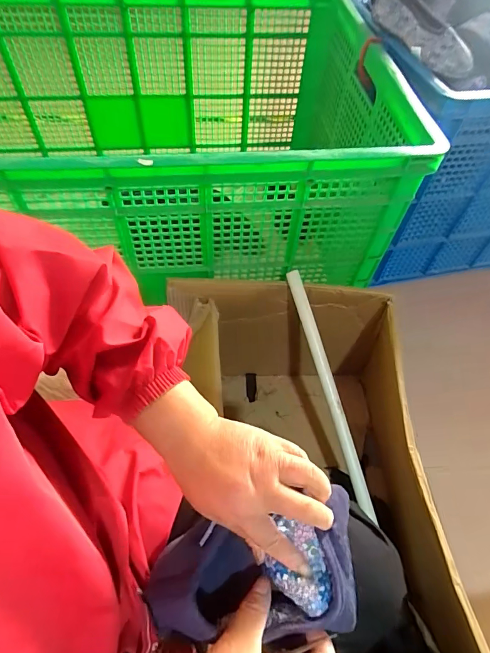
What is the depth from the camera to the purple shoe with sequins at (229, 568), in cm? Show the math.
Edge pixels: (142, 594), (356, 594)
Real size across the view: about 18.1 cm
Size in the image = 356 - 142 = 214 px
Focal length: about 400 px
Depth = focal length * real size / size in the image = 400 * 18.1 / 214 = 33.8 cm
